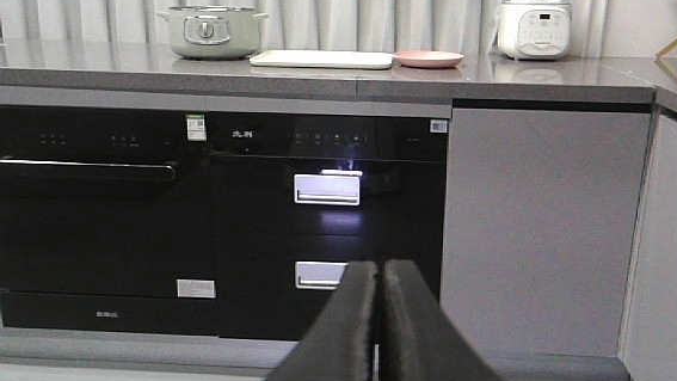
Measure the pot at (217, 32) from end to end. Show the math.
Real span ≈ 24.0 cm
Opposite edges: (168, 32), (258, 32)
Span in the image = 258 − 168 = 90 px
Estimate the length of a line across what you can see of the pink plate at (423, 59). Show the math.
Real span ≈ 18.1 cm
Opposite edges: (395, 59), (462, 59)
Span in the image = 462 − 395 = 67 px
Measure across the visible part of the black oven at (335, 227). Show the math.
Real span ≈ 58.6 cm
Opposite edges: (214, 225), (442, 230)
Span in the image = √((442 − 214)² + (230 − 225)²) = 228 px
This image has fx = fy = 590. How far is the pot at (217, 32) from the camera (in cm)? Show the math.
Distance from the camera = focal length × real span / span in the image = 590 × 24.0 / 90 = 157.3 cm
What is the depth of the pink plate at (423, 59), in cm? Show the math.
Distance from the camera = focal length × real span / span in the image = 590 × 18.1 / 67 = 159.4 cm
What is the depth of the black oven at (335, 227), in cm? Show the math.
Distance from the camera = focal length × real span / span in the image = 590 × 58.6 / 228 = 151.6 cm
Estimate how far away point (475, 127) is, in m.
1.42
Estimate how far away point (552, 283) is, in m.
1.53
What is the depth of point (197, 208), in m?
1.52
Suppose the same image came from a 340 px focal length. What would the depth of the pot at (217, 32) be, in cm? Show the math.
Distance from the camera = focal length × real span / span in the image = 340 × 24.0 / 90 = 90.7 cm
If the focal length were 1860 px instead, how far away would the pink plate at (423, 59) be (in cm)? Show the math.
Distance from the camera = focal length × real span / span in the image = 1860 × 18.1 / 67 = 502.5 cm
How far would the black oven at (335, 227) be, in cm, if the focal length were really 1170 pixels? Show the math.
Distance from the camera = focal length × real span / span in the image = 1170 × 58.6 / 228 = 300.7 cm
